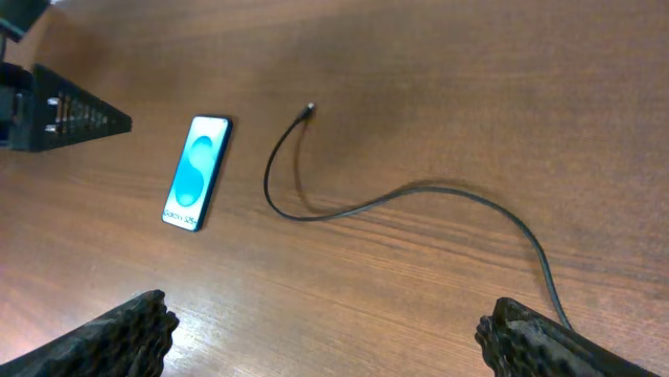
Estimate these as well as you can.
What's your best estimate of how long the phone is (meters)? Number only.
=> 0.159
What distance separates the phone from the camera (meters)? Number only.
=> 0.473
